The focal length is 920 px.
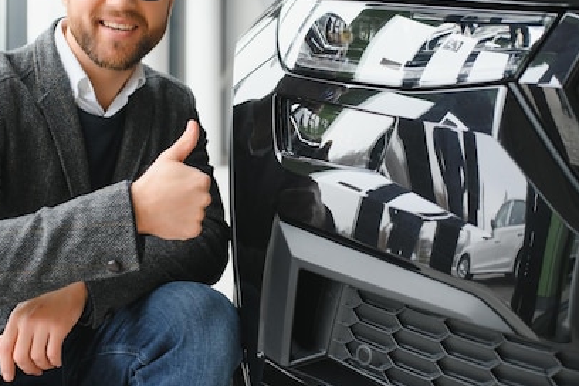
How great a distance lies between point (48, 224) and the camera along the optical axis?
1.16 metres

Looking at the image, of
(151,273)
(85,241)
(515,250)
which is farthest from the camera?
(151,273)

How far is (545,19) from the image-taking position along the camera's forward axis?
96cm

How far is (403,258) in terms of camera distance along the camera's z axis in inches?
39.5

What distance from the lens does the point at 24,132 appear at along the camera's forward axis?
1336 millimetres

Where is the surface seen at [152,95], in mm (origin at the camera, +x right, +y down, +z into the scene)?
(-223, -158, 1495)

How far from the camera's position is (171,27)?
6.49 meters

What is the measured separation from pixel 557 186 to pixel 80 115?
2.55ft

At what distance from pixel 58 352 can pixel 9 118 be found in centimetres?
34

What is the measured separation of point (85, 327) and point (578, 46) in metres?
0.87

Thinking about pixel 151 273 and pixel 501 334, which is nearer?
pixel 501 334

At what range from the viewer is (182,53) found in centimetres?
662

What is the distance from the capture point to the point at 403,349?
109cm

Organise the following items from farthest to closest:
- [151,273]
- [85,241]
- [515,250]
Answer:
[151,273]
[85,241]
[515,250]

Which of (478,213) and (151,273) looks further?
(151,273)

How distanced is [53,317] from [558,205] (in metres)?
0.69

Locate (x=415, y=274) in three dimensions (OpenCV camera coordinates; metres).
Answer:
(0.14, 0.09, 1.00)

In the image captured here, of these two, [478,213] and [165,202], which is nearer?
[478,213]

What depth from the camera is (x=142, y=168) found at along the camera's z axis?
4.76ft

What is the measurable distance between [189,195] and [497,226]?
42cm

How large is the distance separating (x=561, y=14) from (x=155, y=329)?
721mm

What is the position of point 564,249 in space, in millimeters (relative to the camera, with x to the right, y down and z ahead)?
(272, 55, 906)

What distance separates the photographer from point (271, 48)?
1204 millimetres
